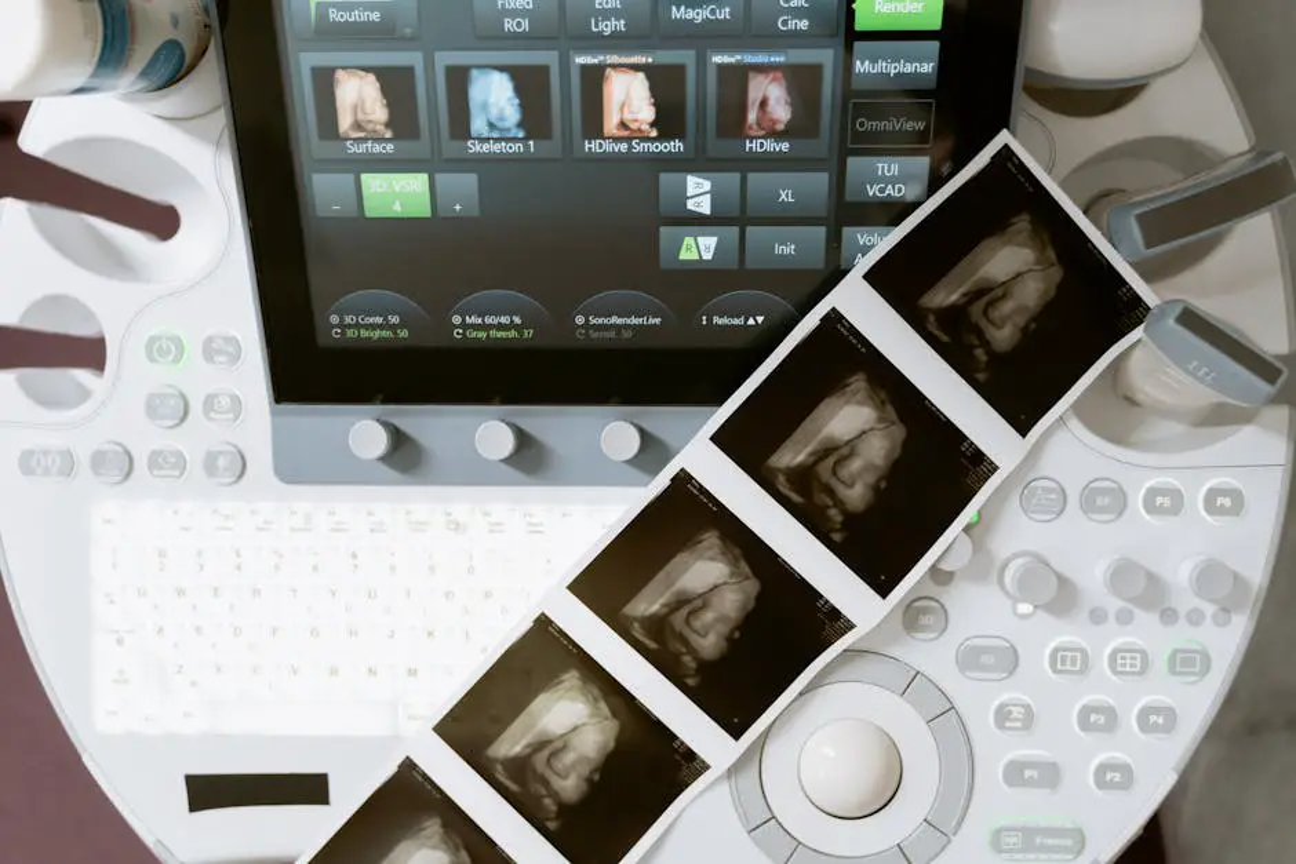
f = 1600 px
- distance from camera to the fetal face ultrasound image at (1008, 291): 0.732 meters
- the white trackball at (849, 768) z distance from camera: 0.750 meters
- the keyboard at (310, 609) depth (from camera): 0.777 meters
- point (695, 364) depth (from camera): 0.743 meters
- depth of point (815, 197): 0.720 meters
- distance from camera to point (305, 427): 0.757 meters
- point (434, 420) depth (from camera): 0.756 meters
